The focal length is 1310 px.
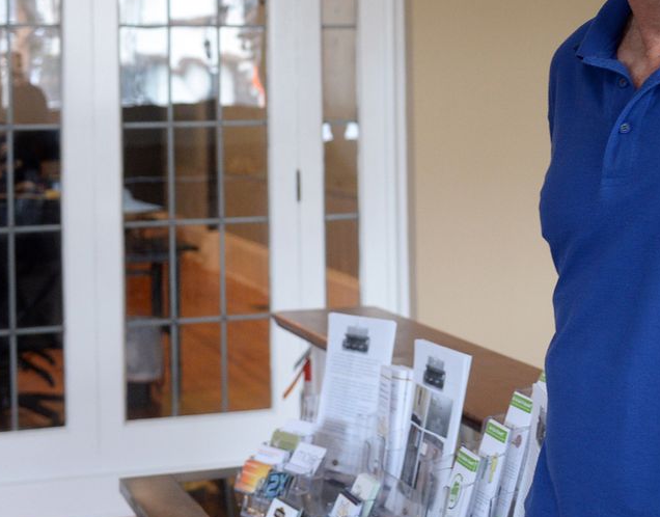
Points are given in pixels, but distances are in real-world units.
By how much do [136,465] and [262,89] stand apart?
1.55 meters

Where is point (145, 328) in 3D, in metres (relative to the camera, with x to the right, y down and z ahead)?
(-0.72, 0.27, 5.17)

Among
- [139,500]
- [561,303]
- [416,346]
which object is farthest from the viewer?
[139,500]

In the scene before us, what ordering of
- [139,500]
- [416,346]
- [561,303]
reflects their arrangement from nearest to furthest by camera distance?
[561,303] < [416,346] < [139,500]

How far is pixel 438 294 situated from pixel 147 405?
123 centimetres

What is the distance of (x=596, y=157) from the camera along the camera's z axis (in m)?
1.45

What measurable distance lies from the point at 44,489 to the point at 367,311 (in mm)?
2030

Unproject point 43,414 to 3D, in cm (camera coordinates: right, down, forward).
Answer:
(-109, 59, 509)

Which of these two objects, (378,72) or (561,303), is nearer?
(561,303)

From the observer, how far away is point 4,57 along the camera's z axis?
4966mm

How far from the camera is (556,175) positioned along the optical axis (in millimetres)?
1531

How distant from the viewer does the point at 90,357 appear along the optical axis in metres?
5.10

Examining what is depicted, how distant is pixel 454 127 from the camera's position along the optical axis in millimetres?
5234

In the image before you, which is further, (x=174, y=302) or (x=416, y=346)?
(x=174, y=302)

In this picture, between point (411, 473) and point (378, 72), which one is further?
point (378, 72)

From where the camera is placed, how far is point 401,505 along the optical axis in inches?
89.4

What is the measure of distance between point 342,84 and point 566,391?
393 cm

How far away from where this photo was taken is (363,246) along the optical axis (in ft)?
17.4

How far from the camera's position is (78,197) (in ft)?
16.5

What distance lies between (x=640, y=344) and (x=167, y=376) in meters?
4.02

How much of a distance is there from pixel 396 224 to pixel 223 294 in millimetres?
751

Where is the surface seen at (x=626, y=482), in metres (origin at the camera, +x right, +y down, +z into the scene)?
(0.30, 0.23, 1.31)

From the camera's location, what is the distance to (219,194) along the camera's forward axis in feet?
17.0
